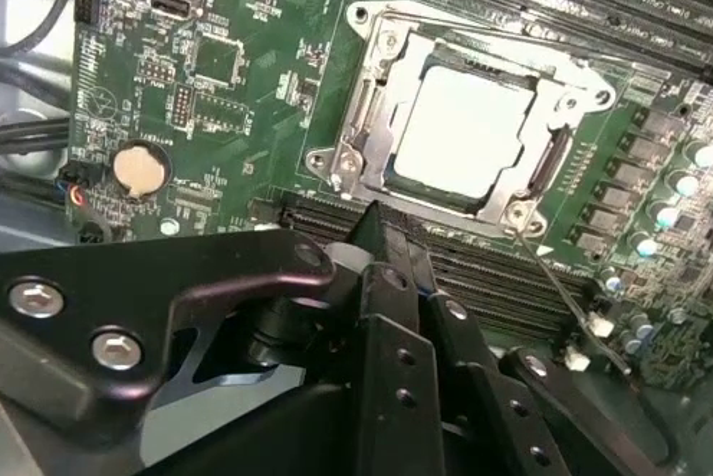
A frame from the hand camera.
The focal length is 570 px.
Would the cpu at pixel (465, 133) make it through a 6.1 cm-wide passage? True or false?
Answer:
True.
